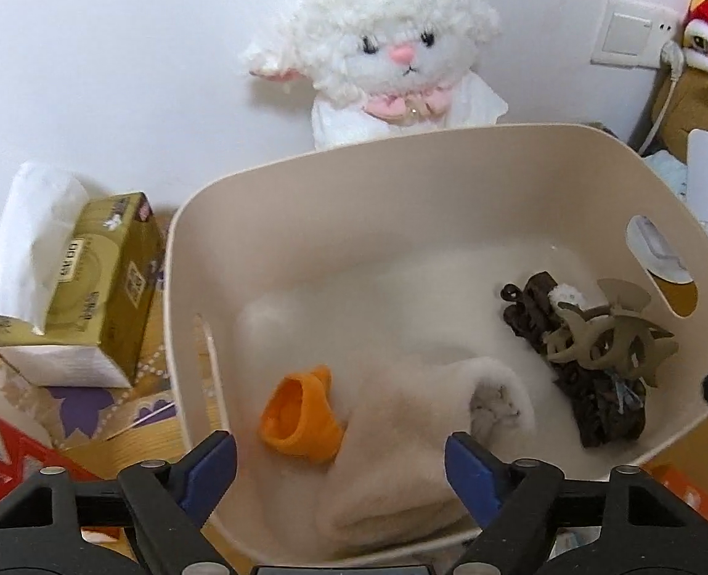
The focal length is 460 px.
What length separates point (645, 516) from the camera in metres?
0.074

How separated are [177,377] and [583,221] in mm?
304

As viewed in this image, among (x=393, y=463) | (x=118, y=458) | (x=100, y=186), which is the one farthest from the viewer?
(x=100, y=186)

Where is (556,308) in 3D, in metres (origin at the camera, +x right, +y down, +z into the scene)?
(0.132, 0.011, 0.279)

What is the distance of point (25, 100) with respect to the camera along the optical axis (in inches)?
10.60

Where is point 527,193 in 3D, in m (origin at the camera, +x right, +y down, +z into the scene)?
(0.127, -0.071, 0.317)

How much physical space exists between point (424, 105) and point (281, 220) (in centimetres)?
11.7

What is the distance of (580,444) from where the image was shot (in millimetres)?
260

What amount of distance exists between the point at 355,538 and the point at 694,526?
0.592 feet

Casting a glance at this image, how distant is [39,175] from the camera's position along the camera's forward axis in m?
0.265

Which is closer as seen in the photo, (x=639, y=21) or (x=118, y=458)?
(x=118, y=458)

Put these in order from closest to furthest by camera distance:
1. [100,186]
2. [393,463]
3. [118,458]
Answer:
[393,463], [118,458], [100,186]

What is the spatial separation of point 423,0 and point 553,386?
10.29 inches

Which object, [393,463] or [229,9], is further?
[229,9]

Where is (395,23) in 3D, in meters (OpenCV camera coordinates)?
(0.025, -0.156, 0.238)

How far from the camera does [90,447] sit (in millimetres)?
269

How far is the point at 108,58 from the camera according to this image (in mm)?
278

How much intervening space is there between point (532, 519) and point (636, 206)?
0.281 m

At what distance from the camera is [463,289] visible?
333mm

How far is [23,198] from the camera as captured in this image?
24.5 cm

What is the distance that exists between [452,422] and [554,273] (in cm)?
19.8

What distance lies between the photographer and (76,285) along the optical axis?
0.879 ft

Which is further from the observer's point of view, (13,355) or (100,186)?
(100,186)
